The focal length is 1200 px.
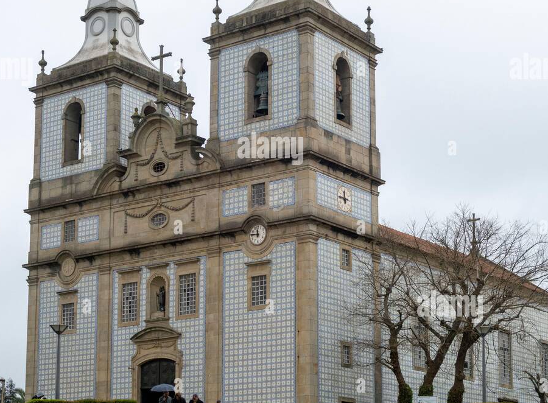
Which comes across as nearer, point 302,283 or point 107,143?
point 302,283

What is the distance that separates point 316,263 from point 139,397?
8989 millimetres

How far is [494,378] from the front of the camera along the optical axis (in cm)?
5295

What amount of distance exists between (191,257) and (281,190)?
15.3 ft

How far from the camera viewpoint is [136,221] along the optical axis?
47.2m

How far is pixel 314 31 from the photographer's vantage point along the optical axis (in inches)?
1744

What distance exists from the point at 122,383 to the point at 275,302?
7723mm

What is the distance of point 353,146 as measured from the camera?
45.4 metres

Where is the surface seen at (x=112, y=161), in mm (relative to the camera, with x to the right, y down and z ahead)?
(-6570, -1652, 48894)

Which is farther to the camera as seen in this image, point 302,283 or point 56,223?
point 56,223

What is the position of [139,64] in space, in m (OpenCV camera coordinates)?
(-5.81, -5.91, 51.78)

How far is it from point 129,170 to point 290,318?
10.1 meters

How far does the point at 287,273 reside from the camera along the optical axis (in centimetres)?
4256

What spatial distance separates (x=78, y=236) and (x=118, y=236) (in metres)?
2.28

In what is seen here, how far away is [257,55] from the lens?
45.5m

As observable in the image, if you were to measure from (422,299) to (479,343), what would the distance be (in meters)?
10.2

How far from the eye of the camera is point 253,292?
43.3 meters

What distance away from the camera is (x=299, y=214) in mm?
42334

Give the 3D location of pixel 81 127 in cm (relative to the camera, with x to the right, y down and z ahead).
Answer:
(-831, -319, 5167)

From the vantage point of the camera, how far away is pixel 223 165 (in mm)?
44789
